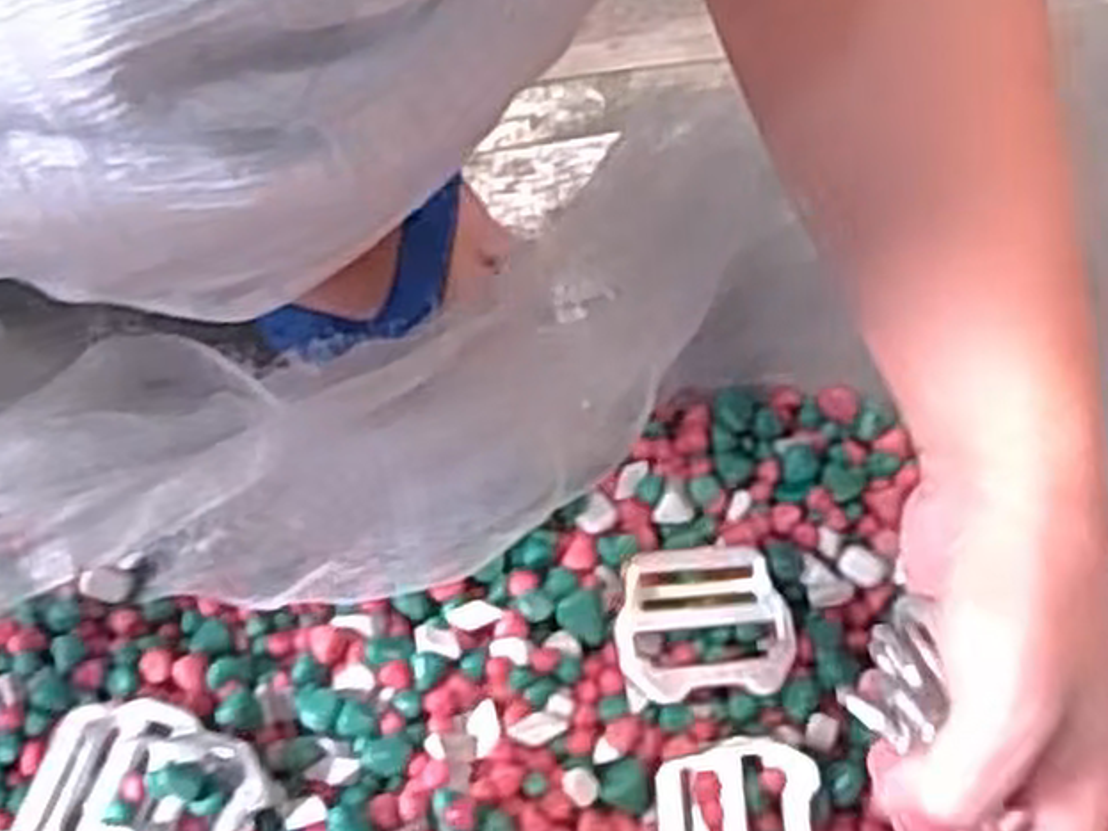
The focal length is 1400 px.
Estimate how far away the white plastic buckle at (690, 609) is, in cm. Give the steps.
Opposite edges: (613, 629), (795, 629)
True span ≈ 5.8 cm
Apparent span = 795 - 613 = 182 px
Distance from the camera = focal length * true span / apparent span = 1400 * 5.8 / 182 = 44.6 cm
